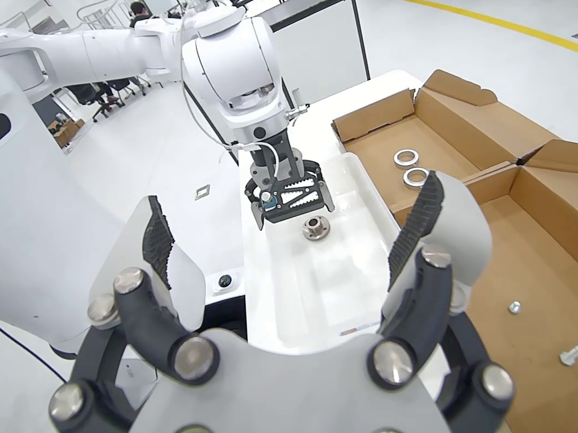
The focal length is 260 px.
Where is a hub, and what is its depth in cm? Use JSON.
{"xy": [316, 229], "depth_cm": 50.5}
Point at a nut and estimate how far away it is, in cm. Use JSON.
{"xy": [514, 308], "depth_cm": 32.0}
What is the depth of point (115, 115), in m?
4.635
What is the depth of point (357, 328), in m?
0.374
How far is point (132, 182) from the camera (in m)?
2.516
